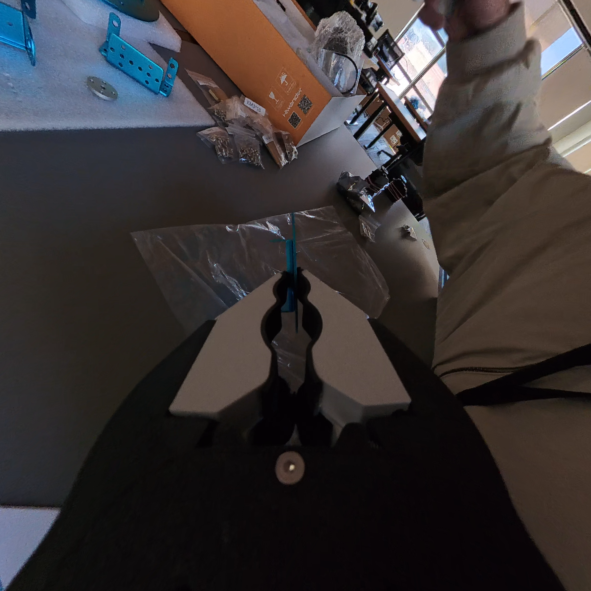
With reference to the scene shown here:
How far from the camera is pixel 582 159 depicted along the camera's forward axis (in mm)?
3378

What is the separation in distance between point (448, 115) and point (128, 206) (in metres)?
0.394

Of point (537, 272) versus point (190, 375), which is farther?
point (537, 272)

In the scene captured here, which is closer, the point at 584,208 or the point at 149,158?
the point at 149,158

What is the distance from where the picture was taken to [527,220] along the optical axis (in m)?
0.326

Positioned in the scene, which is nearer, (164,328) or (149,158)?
(164,328)

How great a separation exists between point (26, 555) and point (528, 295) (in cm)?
45.0

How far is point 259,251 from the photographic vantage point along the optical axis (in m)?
0.243

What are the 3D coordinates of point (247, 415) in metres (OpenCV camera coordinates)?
(-0.013, 0.033, 0.068)

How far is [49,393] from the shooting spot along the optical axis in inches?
4.61

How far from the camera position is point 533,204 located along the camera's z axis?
0.323 metres

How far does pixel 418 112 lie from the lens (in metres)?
3.269

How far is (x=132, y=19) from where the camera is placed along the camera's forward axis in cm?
25.1

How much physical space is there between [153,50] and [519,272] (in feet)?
1.674

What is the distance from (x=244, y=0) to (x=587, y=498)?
59.9 cm

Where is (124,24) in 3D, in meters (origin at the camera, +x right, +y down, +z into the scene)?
(-0.172, -0.272, 0.249)

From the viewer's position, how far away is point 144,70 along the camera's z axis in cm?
22.8
